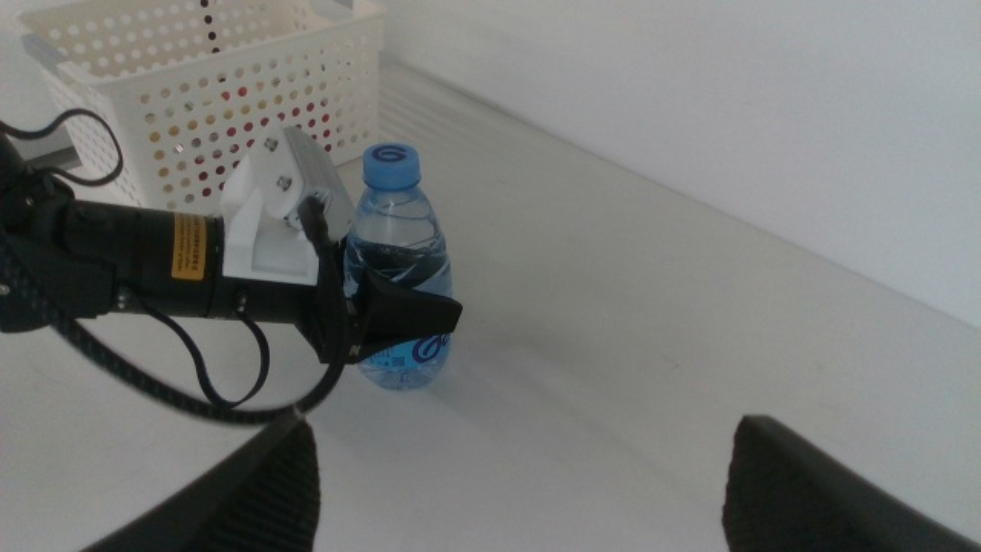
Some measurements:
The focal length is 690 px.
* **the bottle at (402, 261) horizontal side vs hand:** Left
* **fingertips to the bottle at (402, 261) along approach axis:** 0.27 m
